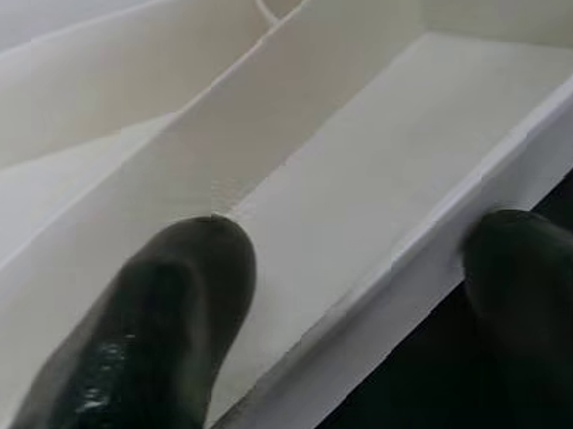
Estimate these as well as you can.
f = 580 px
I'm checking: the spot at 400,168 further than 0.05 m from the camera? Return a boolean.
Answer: true
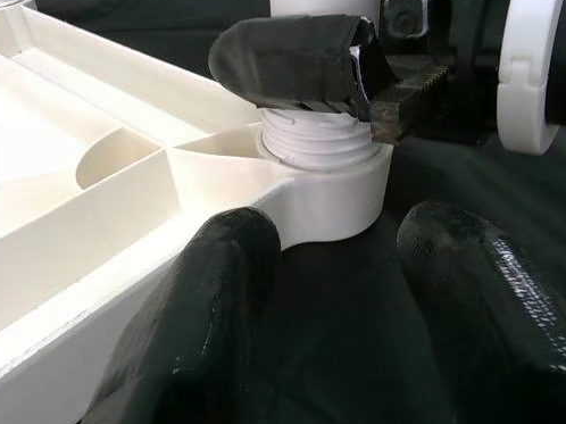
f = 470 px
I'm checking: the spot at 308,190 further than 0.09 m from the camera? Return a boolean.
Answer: true
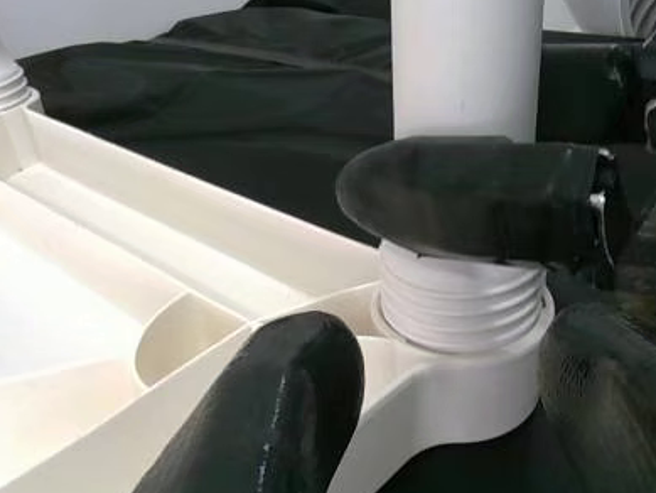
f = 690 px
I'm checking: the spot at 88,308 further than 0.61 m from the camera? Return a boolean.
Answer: false
